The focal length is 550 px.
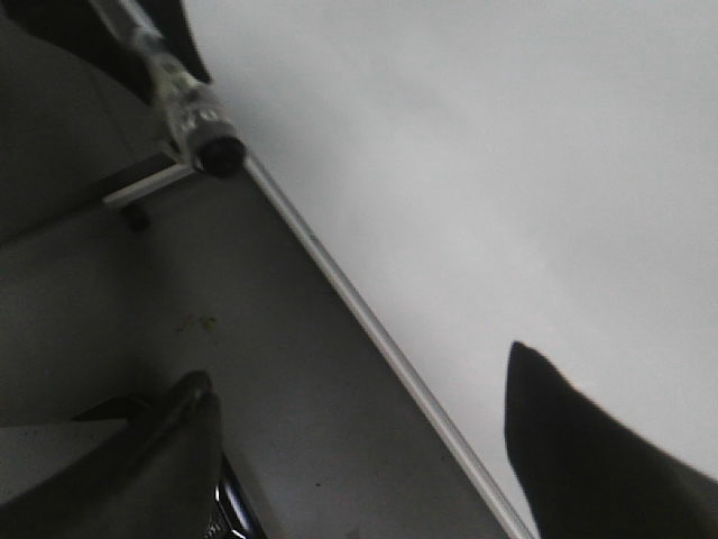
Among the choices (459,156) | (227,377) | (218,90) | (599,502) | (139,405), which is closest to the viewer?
(599,502)

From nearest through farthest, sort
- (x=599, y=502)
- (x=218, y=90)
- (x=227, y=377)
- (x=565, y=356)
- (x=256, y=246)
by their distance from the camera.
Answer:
(x=599, y=502) < (x=565, y=356) < (x=218, y=90) < (x=227, y=377) < (x=256, y=246)

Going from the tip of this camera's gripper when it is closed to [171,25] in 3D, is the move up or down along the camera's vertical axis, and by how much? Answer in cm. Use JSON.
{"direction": "up", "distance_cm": 12.3}

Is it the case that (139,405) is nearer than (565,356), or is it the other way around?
(565,356)

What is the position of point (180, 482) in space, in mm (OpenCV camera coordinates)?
(-29, 37, 91)

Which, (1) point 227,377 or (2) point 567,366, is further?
(1) point 227,377

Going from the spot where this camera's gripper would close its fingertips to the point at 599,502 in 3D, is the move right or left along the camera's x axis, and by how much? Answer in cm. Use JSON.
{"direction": "right", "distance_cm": 3.0}

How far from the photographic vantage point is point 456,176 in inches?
14.46

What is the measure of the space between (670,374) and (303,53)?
0.343m

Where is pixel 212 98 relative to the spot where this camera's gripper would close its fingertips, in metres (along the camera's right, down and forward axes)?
(-0.055, -0.090, 0.087)

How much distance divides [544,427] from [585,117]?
0.257m

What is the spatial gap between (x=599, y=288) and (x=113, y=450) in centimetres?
28.7

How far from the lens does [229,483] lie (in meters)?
0.950

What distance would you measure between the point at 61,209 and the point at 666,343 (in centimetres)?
123.2

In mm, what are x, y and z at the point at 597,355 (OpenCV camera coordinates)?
(137, 56, 316)

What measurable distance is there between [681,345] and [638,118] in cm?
11.9

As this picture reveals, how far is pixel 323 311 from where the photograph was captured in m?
1.152

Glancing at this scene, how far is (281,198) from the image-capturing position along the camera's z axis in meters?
0.495

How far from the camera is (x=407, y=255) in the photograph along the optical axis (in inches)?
15.88

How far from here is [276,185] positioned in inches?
19.61

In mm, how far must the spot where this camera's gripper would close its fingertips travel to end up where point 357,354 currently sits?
1009

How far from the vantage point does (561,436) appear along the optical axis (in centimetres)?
8.8

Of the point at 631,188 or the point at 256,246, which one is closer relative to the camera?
the point at 631,188

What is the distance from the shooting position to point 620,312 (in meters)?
0.305

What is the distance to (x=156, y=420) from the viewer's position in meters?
0.089

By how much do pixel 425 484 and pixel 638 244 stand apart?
83.1 centimetres

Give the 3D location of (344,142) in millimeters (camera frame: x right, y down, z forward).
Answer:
(-8, -89, 432)
